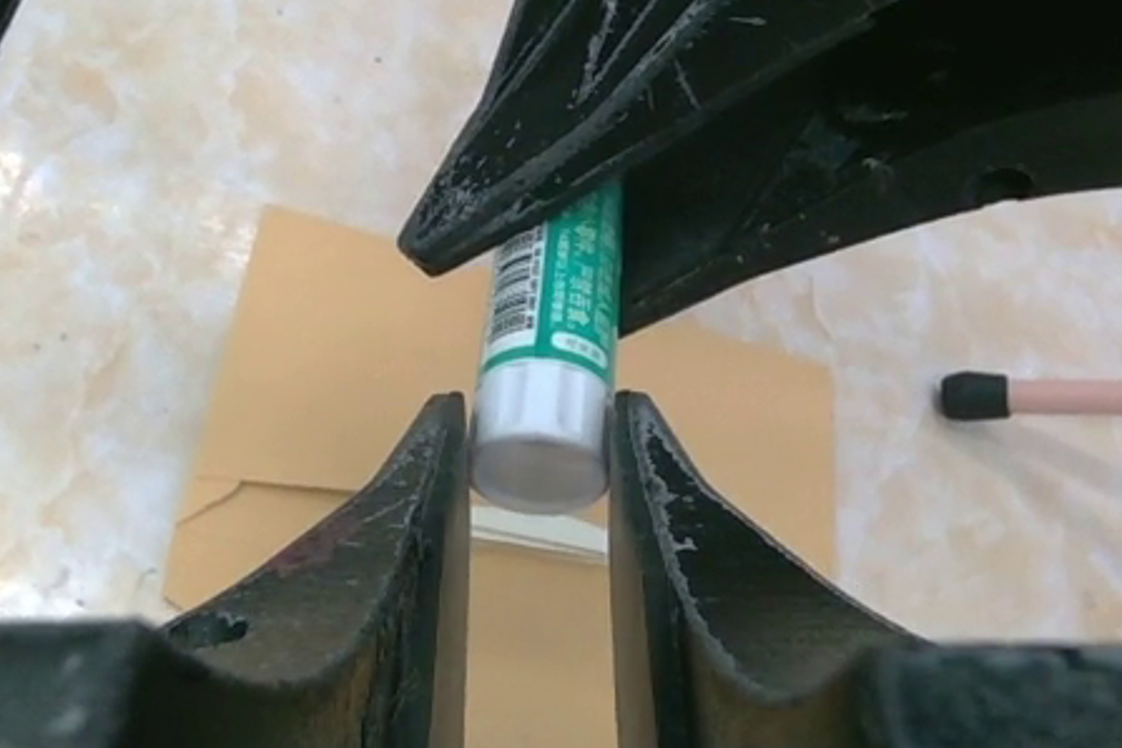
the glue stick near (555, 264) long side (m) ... 0.042
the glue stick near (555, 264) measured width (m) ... 0.018
